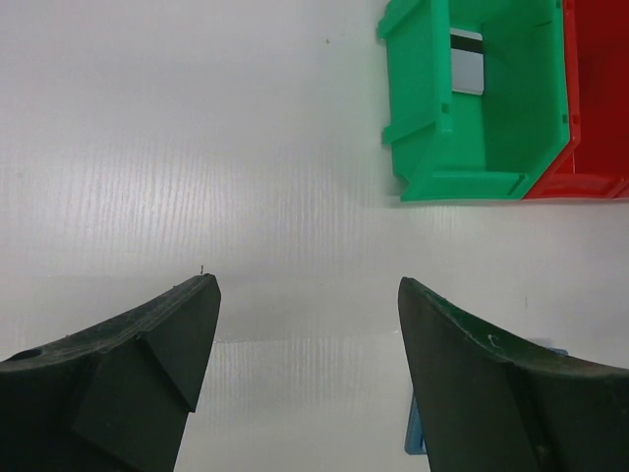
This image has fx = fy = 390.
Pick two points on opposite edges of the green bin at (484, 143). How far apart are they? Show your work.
Physical size ≈ 13.1 cm
Opposite edges: (390, 100), (566, 97)
Apparent size = √((566 - 390)² + (100 - 97)²) = 176 px
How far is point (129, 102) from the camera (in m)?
0.26
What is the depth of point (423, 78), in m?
0.27
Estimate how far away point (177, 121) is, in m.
0.27
